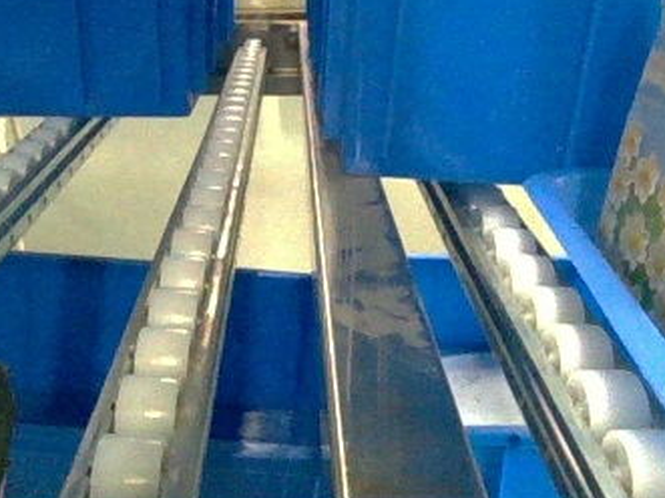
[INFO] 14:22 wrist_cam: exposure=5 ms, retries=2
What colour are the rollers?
The rollers are white.
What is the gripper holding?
Nothing that can be seen
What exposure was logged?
5 ms
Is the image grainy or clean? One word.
Grainy
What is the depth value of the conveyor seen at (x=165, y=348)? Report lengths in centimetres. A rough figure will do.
Estimated at 34 centimetres.
